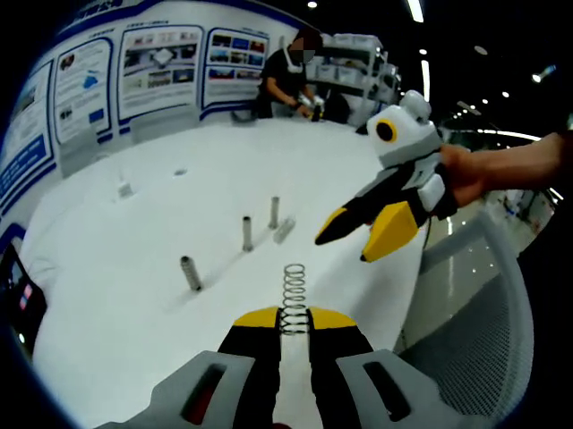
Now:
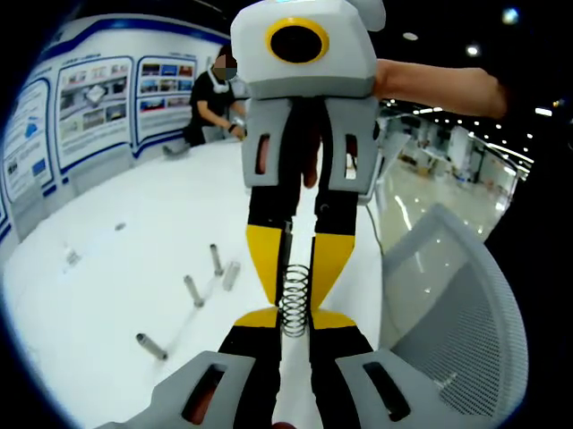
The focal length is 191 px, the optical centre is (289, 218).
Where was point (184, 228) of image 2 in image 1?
[246, 184]
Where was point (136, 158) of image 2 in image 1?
[201, 120]
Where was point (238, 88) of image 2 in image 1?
[311, 71]
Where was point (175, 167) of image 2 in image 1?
[243, 133]
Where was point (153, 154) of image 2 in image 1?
[219, 118]
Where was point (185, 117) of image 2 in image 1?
[254, 90]
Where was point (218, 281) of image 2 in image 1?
[270, 232]
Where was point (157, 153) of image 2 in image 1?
[223, 118]
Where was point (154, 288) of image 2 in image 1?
[206, 227]
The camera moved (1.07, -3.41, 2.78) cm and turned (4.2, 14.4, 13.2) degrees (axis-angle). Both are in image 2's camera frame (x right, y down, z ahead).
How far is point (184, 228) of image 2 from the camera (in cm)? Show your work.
Same point in image 1: (246, 184)
Lens distortion: too large to triangulate
Depth ≈ 37.6 cm
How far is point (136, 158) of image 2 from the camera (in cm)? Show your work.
Same point in image 1: (201, 120)
Lens distortion: too large to triangulate
Depth ≈ 158.4 cm
